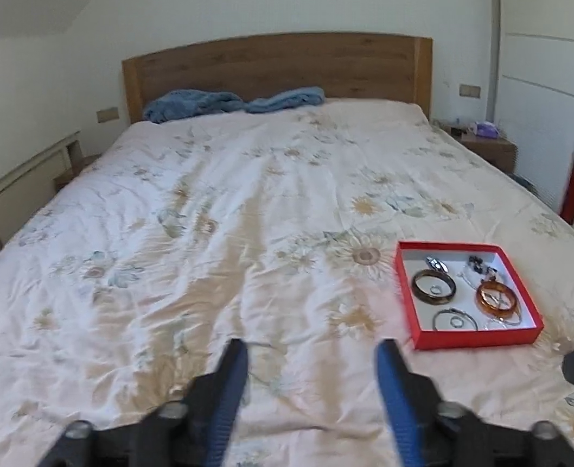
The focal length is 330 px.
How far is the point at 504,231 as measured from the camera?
607 mm

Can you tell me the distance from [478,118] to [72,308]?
2439mm

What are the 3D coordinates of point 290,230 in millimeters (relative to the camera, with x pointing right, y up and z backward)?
(7, 6, -684)

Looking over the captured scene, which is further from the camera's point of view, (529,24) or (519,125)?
(519,125)

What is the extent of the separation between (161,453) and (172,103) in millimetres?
1683

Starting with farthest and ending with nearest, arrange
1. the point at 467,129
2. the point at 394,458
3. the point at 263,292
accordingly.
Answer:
the point at 467,129 > the point at 263,292 > the point at 394,458

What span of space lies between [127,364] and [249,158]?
0.827 meters

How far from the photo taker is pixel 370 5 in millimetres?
1598

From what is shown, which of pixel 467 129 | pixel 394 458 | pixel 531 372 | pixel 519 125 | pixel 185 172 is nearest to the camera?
pixel 394 458

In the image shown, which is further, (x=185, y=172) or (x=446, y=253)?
(x=185, y=172)

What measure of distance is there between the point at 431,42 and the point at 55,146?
2.382 metres

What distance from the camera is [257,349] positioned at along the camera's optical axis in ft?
1.411

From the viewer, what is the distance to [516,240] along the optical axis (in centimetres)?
57.3

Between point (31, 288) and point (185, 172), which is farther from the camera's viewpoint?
point (185, 172)

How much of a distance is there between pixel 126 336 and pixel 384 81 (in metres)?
1.900

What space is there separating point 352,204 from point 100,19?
6.720 feet

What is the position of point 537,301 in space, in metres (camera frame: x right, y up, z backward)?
(0.420, -0.107, -0.436)

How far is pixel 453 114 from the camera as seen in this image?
195.4 cm

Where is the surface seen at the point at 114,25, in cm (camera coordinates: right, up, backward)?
(-110.0, 131.6, -159.1)

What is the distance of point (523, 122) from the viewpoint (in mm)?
1547

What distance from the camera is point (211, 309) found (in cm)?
50.4

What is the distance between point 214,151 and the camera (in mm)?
1212

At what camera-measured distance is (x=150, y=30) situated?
1638mm
